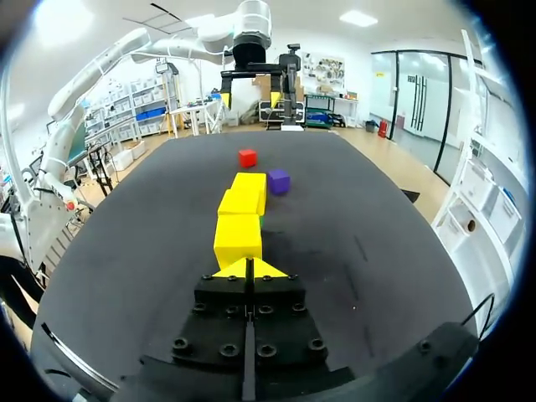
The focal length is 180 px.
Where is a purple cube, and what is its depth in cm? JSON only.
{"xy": [278, 177], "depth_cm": 29.0}
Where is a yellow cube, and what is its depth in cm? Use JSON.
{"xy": [237, 239], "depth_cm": 10.8}
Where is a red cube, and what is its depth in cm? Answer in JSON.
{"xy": [246, 155], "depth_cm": 37.5}
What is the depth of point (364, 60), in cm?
302.7
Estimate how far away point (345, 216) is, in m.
0.247
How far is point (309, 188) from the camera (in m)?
0.312
